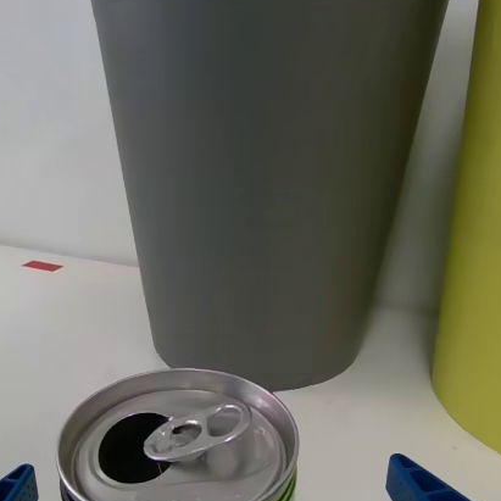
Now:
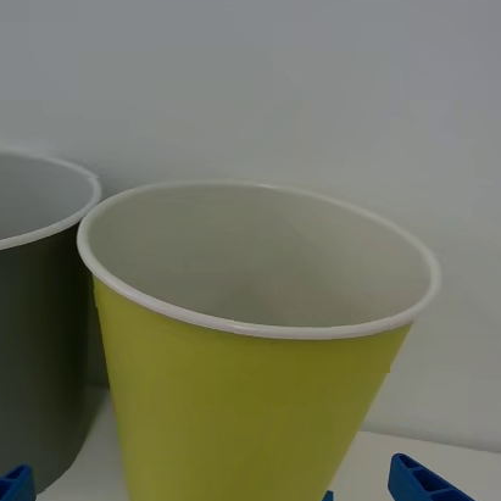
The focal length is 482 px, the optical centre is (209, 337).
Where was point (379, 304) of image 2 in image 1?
out of view
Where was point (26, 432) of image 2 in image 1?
[331, 274]
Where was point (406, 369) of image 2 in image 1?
out of view
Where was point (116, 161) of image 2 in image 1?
out of view
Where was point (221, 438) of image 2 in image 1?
out of view
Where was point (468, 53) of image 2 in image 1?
out of view
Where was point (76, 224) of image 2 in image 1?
out of view
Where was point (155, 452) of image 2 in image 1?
out of view
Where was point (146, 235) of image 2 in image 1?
out of view
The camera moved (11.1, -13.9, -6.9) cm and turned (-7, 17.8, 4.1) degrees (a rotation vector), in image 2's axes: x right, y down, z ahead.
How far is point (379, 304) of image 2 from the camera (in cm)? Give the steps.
Same point in image 1: out of view, so can't triangulate
Depth by eye: about 31.3 cm
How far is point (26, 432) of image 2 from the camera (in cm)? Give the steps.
Same point in image 1: (331, 274)
Lens distortion: small
With the camera's turn undone = (331, 274) rotated by (7, -17.8, -4.1) degrees = (173, 212)
Disparity in y = 212 - 432 = -220 px
Pixels from centre = 212 - 337 = -125 px
Depth = (focal length * move down - pixels from centre * move ahead) / disparity = (482 * (-13.9) - (-125) * (-6.9)) / (-220) = (-6699.8 - 862.5) / (-220) = -7562.3 / (-220) = 34.4 cm
